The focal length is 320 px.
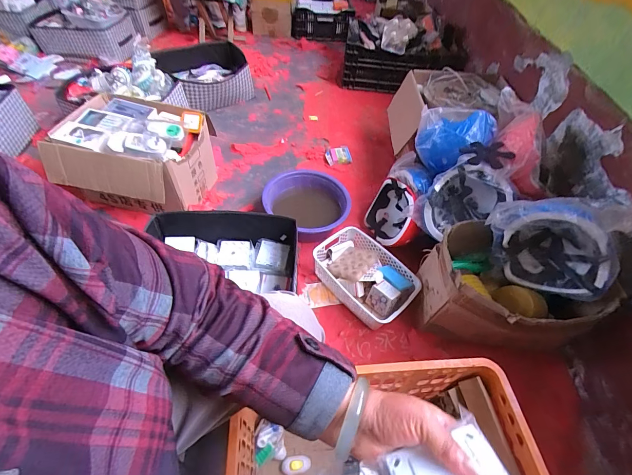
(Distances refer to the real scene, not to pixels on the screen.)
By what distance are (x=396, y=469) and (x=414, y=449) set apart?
0.073 feet

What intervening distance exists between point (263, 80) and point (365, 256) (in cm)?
147.4

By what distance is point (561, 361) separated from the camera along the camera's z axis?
0.84 metres

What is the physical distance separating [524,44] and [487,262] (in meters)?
0.92

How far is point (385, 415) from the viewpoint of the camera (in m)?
0.28

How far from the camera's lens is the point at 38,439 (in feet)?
0.57

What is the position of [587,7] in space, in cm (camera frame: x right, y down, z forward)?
(76.8, -64.9, 89.8)

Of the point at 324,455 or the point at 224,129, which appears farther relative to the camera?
the point at 224,129

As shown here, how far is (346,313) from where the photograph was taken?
0.92 m

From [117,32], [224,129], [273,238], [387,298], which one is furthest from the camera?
[117,32]

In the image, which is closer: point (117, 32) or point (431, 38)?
point (431, 38)

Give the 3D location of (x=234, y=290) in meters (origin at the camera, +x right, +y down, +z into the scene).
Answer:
(-0.089, 0.058, 0.345)

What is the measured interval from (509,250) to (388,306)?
0.33 m

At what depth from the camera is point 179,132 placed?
992 millimetres

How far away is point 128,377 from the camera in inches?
9.60

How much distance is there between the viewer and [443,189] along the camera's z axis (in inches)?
35.70

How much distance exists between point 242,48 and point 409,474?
8.491 feet

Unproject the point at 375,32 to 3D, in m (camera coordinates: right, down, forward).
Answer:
(0.328, -1.129, 1.743)

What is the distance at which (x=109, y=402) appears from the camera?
224 millimetres

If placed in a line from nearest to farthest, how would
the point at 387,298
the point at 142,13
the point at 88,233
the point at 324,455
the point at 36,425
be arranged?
the point at 36,425 < the point at 88,233 < the point at 324,455 < the point at 387,298 < the point at 142,13

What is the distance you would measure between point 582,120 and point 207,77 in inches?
67.70

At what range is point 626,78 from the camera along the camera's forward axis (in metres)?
0.74

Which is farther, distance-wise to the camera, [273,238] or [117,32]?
[117,32]
